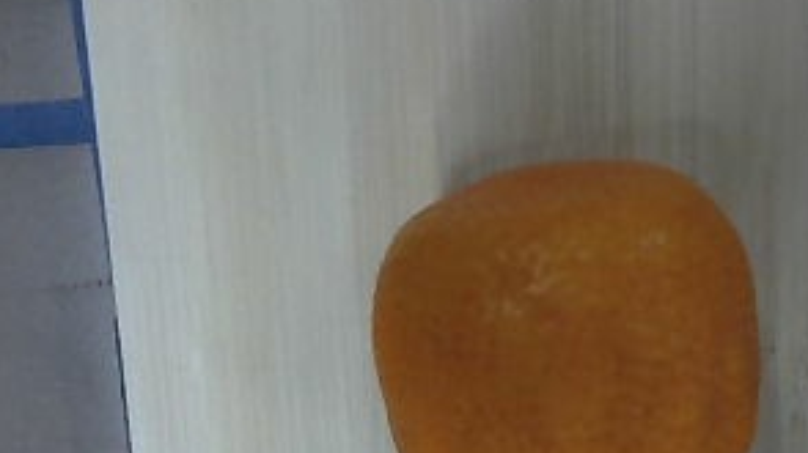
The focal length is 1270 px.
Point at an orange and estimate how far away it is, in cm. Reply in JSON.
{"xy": [570, 358], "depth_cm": 21.3}
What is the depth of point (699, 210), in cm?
23.3
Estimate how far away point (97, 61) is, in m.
0.270
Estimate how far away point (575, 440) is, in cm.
21.6
